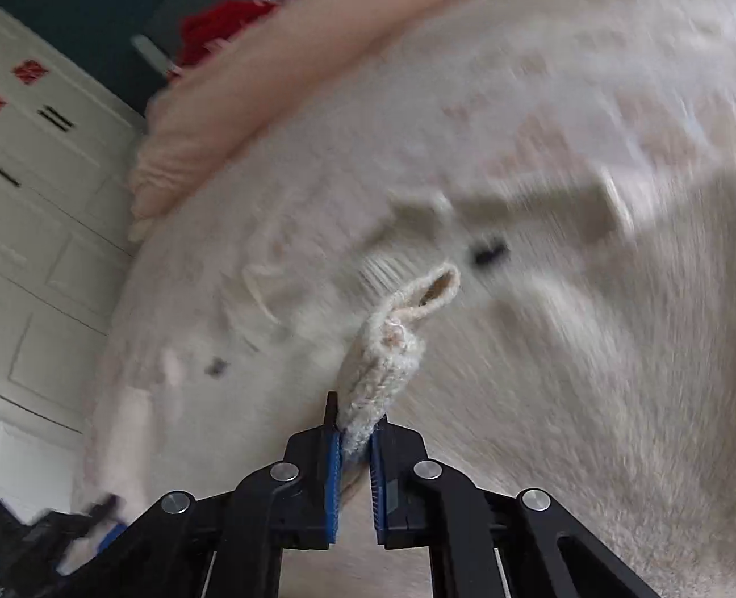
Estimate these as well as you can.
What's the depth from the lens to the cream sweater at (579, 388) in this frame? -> 11.6 cm
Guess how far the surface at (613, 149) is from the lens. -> 15.6 cm
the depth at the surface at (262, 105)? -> 59.8 cm
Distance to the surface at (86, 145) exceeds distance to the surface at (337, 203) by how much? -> 87.7 cm
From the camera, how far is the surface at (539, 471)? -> 10.9 cm
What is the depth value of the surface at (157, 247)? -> 63.5 cm
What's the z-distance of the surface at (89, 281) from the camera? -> 110.1 cm
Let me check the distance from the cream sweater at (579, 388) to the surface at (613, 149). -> 14.3 cm
